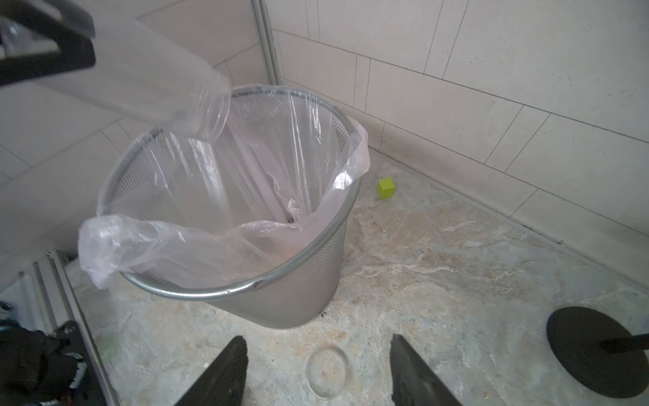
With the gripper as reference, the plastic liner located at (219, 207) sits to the left.
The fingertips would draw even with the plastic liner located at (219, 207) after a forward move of 24.1 centimetres.
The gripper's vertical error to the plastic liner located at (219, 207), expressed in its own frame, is 5.3 centimetres down.
